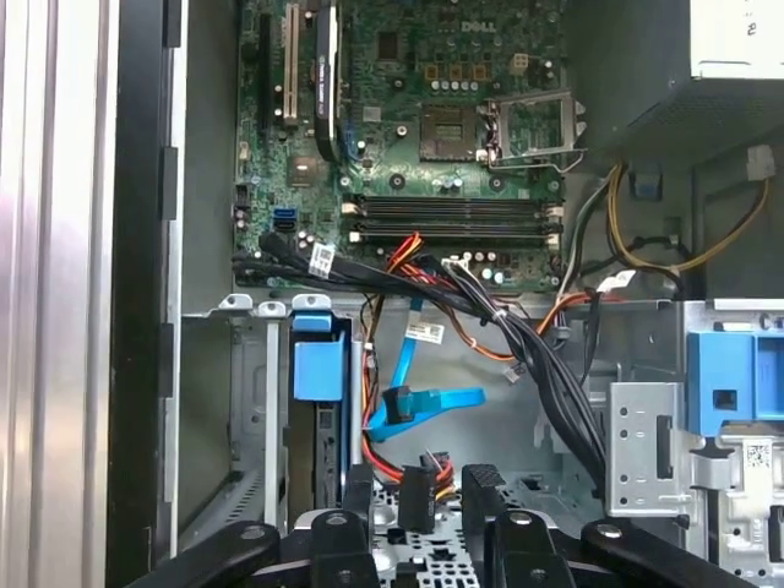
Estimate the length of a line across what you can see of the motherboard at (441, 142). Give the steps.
Actual size ≈ 24.5 cm
Opposite edges: (238, 135), (572, 147)
Apparent size = √((572 − 238)² + (147 − 135)²) = 334 px
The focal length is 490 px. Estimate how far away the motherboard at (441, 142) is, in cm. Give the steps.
Distance from the camera = focal length × actual size / apparent size = 490 × 24.5 / 334 = 35.9 cm
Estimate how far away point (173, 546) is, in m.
0.205
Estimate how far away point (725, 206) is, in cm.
34.3
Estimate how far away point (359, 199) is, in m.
0.350
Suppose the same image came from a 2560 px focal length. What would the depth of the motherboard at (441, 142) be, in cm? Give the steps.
Distance from the camera = focal length × actual size / apparent size = 2560 × 24.5 / 334 = 187.8 cm
